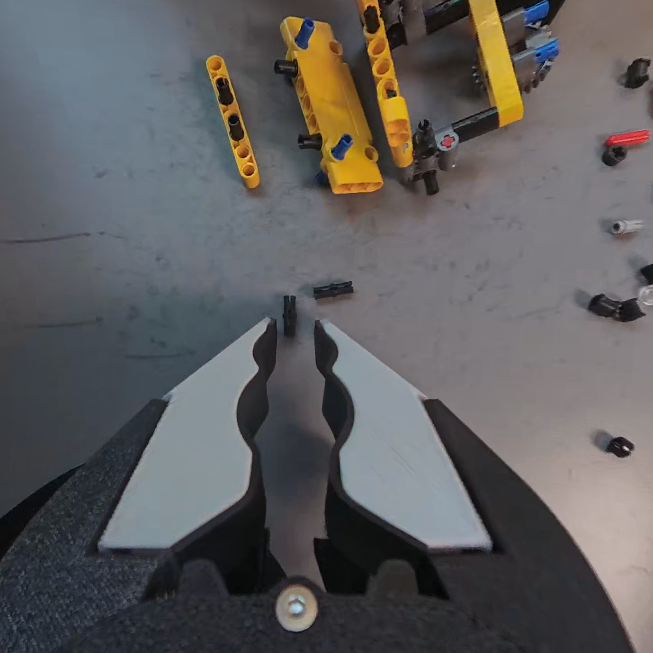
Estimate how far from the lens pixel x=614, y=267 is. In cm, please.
17.0 centimetres
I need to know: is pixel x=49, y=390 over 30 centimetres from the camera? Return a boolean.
False
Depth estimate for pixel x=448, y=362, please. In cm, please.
15.9 centimetres
